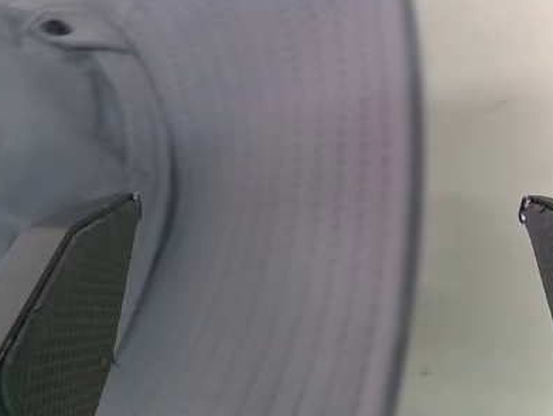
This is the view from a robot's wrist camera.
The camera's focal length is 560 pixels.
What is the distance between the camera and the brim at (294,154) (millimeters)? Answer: Maybe 149 millimeters.
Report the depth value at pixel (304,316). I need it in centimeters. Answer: Approximately 13.5 centimeters.
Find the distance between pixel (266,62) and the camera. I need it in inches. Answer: About 6.3 inches.
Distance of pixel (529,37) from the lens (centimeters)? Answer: I'd say 15.1 centimeters.
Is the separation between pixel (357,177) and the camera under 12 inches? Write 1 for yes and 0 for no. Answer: 1
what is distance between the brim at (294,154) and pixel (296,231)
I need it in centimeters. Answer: About 2.1 centimeters.
